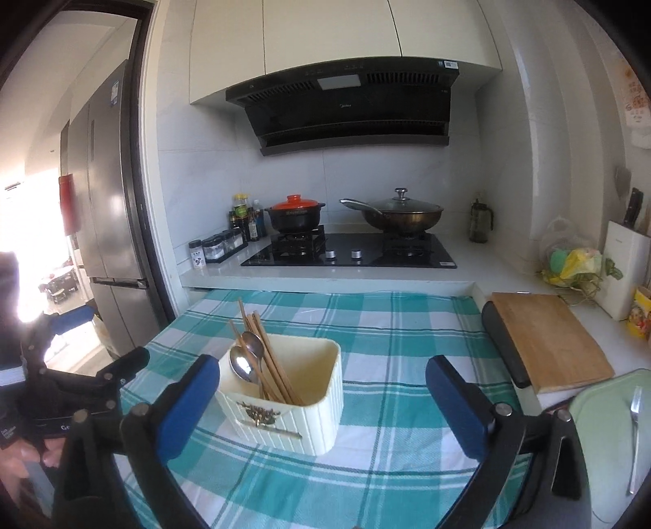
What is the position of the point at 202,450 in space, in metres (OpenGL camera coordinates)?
(-0.187, -0.265, -0.293)

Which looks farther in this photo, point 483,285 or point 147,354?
point 483,285

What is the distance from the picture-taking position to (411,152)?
1.006 meters

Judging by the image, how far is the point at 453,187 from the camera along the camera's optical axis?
1.010m

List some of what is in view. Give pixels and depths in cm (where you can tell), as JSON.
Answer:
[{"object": "red-lidded pot", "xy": [295, 216], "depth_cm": 92.7}, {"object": "pale green tray", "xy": [602, 407]}, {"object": "wok", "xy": [403, 216], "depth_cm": 76.6}, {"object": "fork", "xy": [635, 427]}, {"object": "wooden cutting board", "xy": [545, 338]}, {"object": "hob", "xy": [350, 252]}]

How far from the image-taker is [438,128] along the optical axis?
849mm

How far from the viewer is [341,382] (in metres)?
0.341

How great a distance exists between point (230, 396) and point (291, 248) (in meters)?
0.758

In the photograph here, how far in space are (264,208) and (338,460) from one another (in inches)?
48.97

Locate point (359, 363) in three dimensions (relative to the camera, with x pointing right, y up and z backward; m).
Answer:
(0.074, -0.160, -0.467)

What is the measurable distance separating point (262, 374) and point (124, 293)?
1119 mm

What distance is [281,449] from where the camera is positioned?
30.3cm

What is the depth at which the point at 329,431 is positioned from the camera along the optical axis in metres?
0.285

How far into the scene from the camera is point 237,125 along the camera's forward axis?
3.728 ft

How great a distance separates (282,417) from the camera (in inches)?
10.20

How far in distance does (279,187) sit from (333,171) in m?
0.292

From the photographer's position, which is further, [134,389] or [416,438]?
[134,389]
